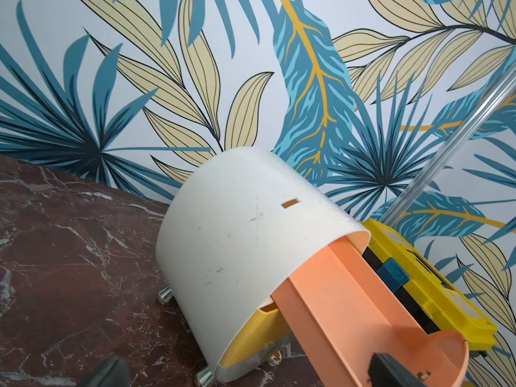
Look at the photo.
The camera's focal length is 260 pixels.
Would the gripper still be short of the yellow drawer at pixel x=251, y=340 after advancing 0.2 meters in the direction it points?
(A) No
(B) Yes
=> (A)
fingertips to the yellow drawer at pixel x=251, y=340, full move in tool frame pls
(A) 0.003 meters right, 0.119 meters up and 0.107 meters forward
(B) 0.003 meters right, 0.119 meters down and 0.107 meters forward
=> (B)
